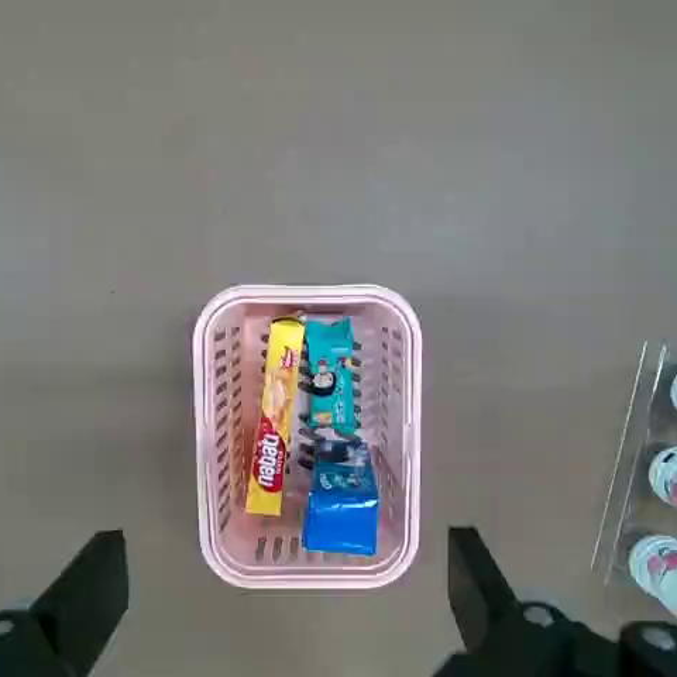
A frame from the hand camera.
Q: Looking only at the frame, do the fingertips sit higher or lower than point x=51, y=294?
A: In the frame, the fingertips appear lower than point x=51, y=294.
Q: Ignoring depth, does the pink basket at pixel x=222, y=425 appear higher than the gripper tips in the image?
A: Yes.
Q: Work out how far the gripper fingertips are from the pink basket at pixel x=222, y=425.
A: About 384 millimetres from the pink basket at pixel x=222, y=425.
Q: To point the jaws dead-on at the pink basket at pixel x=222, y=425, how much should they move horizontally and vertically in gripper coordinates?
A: The alignment correction needed for the pink basket at pixel x=222, y=425 in gripper coordinates is 90 millimetres to the left and 70 millimetres down.
